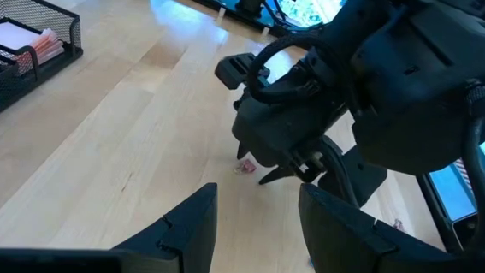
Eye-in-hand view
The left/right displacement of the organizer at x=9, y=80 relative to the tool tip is 22.1 cm to the left.
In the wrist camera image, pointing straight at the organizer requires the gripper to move up.
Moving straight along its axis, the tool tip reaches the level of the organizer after 17.5 cm.
